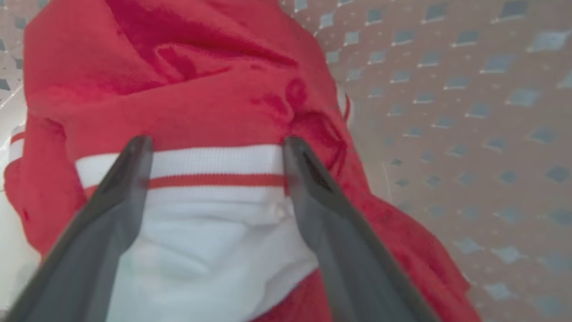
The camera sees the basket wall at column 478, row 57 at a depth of 10.5 cm.
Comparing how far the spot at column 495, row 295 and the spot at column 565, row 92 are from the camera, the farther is the spot at column 495, row 295.
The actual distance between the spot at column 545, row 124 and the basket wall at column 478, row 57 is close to 2.5 cm.
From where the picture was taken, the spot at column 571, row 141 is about 9.7 cm away.
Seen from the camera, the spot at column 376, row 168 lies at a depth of 16.3 cm.
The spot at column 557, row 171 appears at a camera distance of 10.1 cm.
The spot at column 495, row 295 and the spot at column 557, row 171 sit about 4.3 cm from each other.
